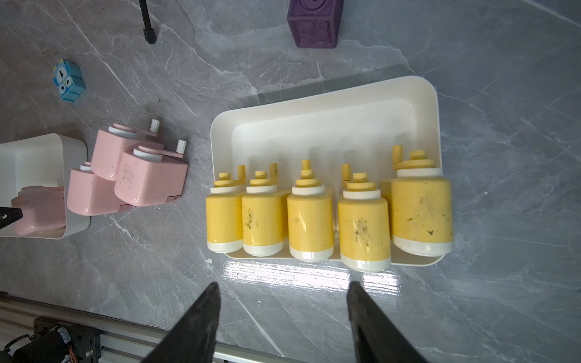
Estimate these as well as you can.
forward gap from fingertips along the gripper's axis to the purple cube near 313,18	0.218 m.
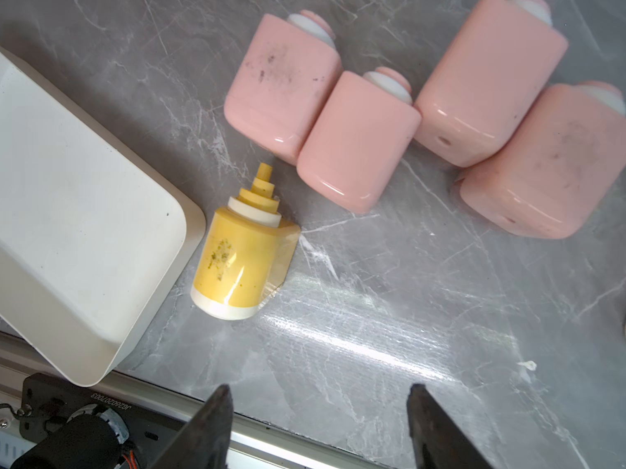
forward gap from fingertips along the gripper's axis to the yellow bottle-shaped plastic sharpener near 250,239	0.086 m.
